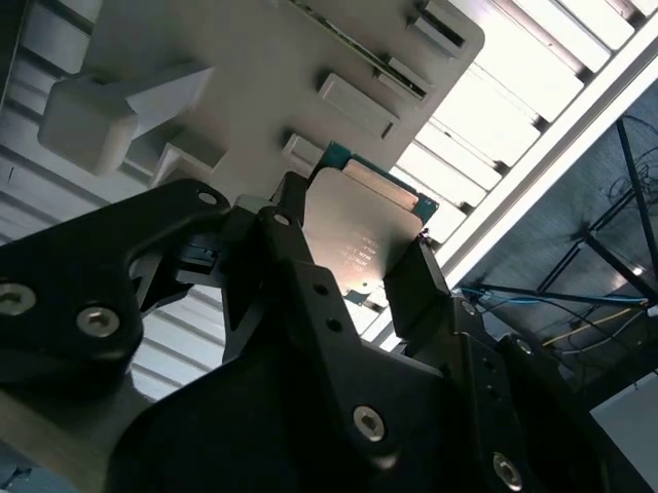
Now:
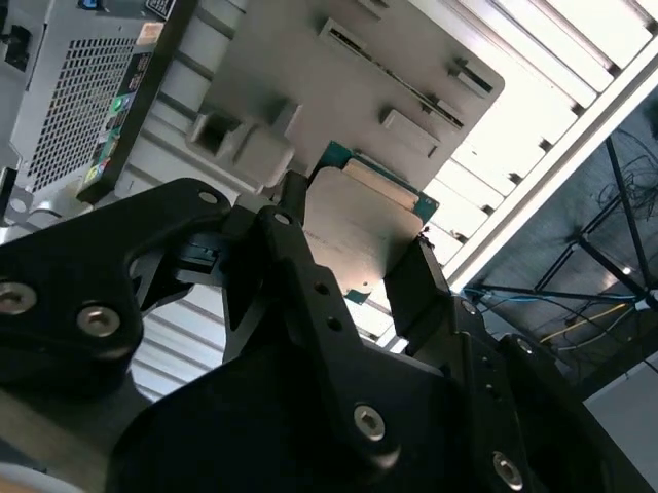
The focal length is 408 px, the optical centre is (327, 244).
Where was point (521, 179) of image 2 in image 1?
[510, 167]
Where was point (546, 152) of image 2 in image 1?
[541, 133]
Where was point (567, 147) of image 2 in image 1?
[565, 130]
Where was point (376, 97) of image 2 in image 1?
[311, 57]
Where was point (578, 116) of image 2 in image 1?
[584, 85]
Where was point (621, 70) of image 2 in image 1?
[646, 19]
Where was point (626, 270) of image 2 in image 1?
[637, 271]
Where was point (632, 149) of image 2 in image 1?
[647, 138]
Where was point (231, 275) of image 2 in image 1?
on the gripper
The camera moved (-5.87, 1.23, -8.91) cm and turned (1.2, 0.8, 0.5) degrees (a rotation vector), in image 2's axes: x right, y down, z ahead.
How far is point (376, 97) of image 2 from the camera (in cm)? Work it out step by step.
Match in image 1: (311, 57)
Lens distortion: small
With the camera's turn undone = (311, 57) rotated by (-1.2, -0.8, -0.5) degrees = (304, 67)
Parallax in x = 304 - 376 = -72 px
Pixels from centre = 304 - 327 = -23 px
Depth = (focal length * move right - pixels from centre * move ahead) / parallax = (408 * (-5.87) - (-23) * (-8.91)) / (-72) = (-2394.96 - 204.93) / (-72) = -2599.89 / (-72) = 36.1 cm
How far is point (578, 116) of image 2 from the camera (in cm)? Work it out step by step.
Match in image 1: (584, 85)
Lens distortion: small
With the camera's turn undone = (584, 85) rotated by (-1.2, -0.8, -0.5) degrees = (573, 94)
Parallax in y = 94 - 116 = -22 px
Pixels from centre = 94 - 244 = -150 px
Depth = (focal length * move down - pixels from centre * move ahead) / parallax = (408 * 1.23 - (-150) * (-8.91)) / (-22) = (501.84 - 1336.5) / (-22) = -834.66 / (-22) = 37.9 cm
